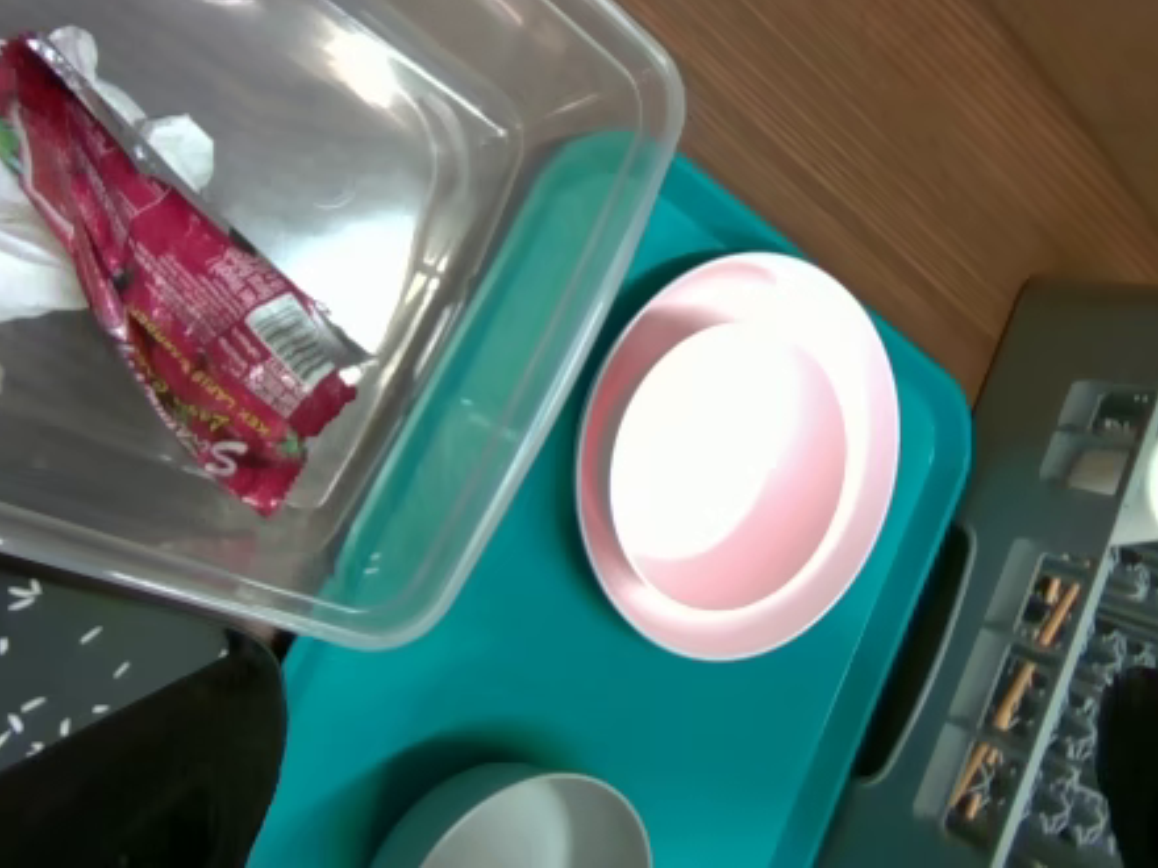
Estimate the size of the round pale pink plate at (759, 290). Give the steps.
Actual size ≈ 18.3 cm
Opposite edges: (738, 256), (738, 658)
Size in the image = 658 − 256 = 402 px
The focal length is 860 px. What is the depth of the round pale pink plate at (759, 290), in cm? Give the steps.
Depth = focal length × actual size / size in the image = 860 × 18.3 / 402 = 39.1 cm
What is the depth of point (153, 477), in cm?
27.0
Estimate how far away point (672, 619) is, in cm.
38.2
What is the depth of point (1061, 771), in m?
0.57
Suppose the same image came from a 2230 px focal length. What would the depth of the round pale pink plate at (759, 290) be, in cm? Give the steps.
Depth = focal length × actual size / size in the image = 2230 × 18.3 / 402 = 101.5 cm
